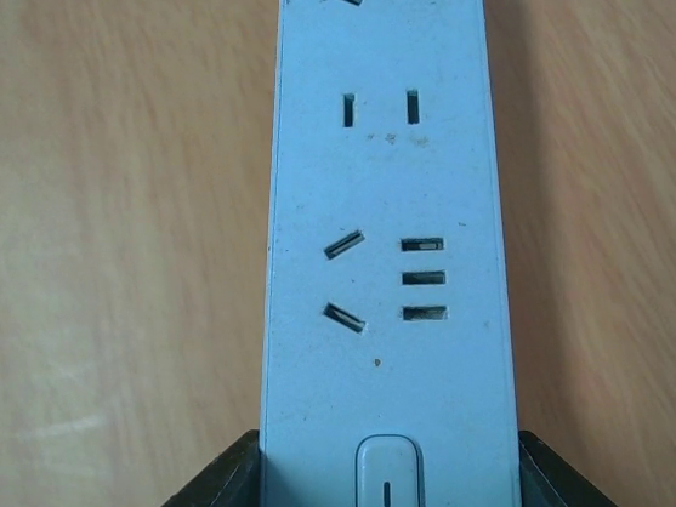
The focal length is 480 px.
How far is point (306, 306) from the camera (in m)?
0.085
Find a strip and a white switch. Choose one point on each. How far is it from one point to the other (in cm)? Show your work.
Strip: pixel (388, 303), depth: about 8.4 cm
White switch: pixel (388, 494), depth: about 7.5 cm
Gap across the image: about 3.0 cm
Depth gap = 8.4 - 7.5 = 0.9 cm
Distance = sqrt(gap across the image^2 + depth gap^2) = sqrt(3.0^2 + 0.9^2) = 3.1 cm
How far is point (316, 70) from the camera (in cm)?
9.7
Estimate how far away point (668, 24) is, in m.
0.133
